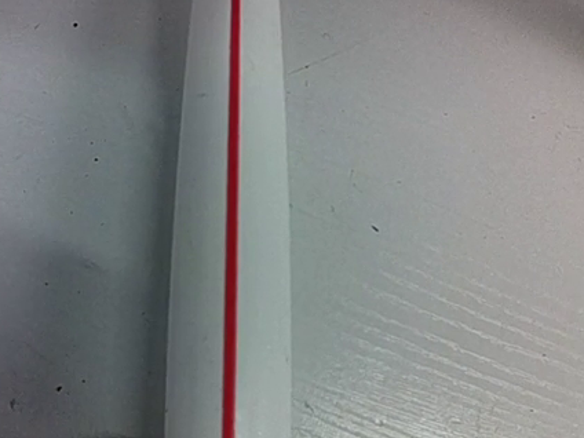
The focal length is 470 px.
1. What's the distance to point (573,335) from the camera position in centimeters?
12.7 cm
2. Tell me: point (460,364) or point (401,37), which is nearer the camera?
point (460,364)
3. How far does the camera sit from point (478,210) in centimeters?
13.7 cm
4. Estimate how far from the lens point (64,2) is. Answer in centimeters.
14.4 cm
5. Point (481,197) is how far from the camera in centimeters?
13.9 cm
6. depth of point (497,281)
Answer in centimeters.
12.9 cm
7. How far off is point (478,210) from point (64,2) in centimeters?
15.9 cm
